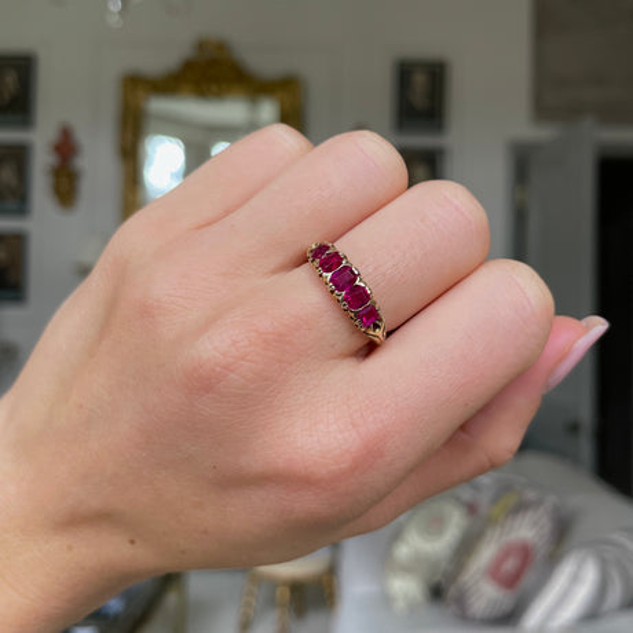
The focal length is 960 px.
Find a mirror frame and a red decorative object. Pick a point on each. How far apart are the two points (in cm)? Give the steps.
Mirror frame: pixel (196, 84), depth ≈ 406.9 cm
Red decorative object: pixel (65, 167), depth ≈ 409.7 cm
Difference in the image plane ≈ 66.1 cm
Depth difference = 409.7 − 406.9 = 2.8 cm
Distance = √(difference in the image plane² + depth difference²) = √(66.1² + 2.8²) = 66.2 cm
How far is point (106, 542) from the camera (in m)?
1.288
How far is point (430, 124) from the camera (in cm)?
410.8
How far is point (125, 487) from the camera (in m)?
1.278
